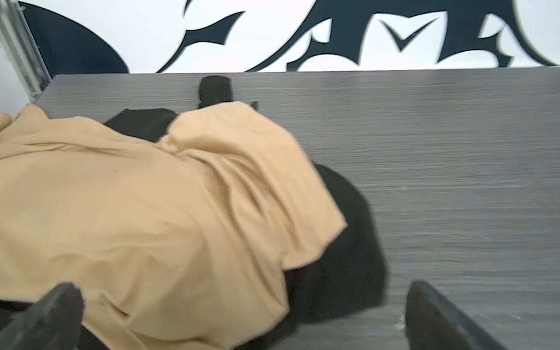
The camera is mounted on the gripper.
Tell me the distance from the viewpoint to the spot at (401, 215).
Roughly 35.2 cm.
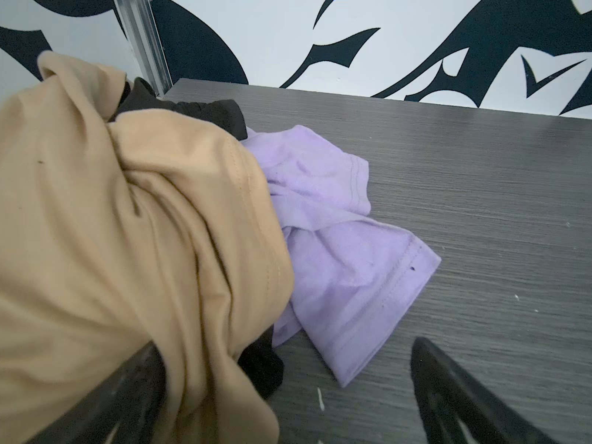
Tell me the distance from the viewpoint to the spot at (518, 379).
Roughly 15.9 cm.
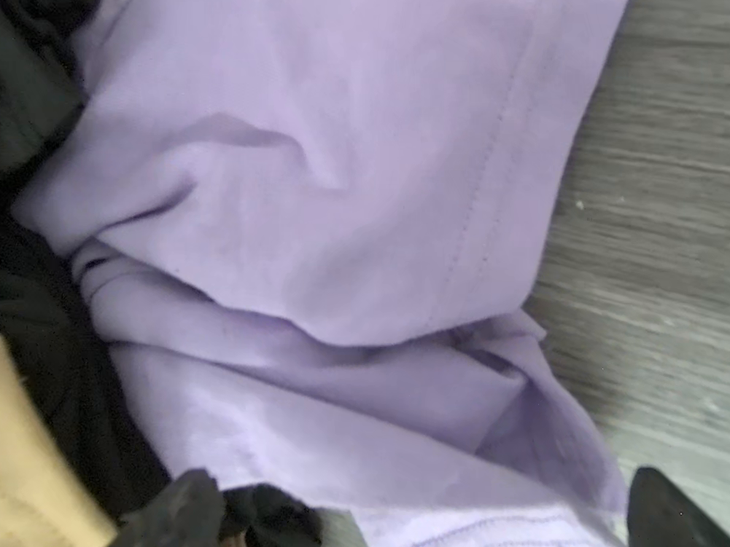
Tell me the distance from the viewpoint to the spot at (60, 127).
Roughly 12.5 cm.
